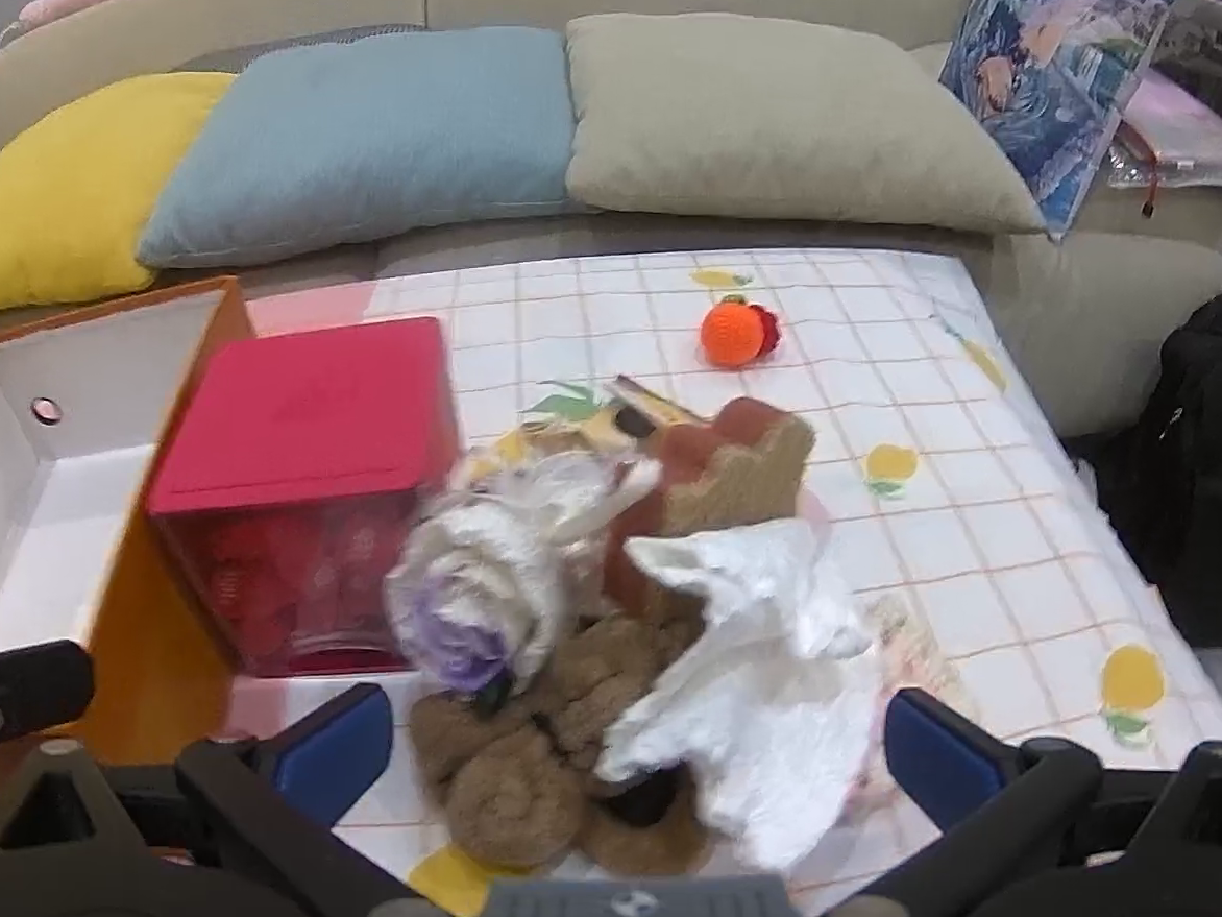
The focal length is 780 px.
<question>If the orange crocheted ball and the red lid traded places in a tray, with the orange crocheted ball moving to where the red lid is, which way in the image would the orange crocheted ball move, right or left? Answer in JSON.</question>
<answer>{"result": "left"}</answer>
<question>If the image is given a quarter turn counterclockwise, would the orange crocheted ball end up above or below the red lid? Answer in JSON.</question>
<answer>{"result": "above"}</answer>
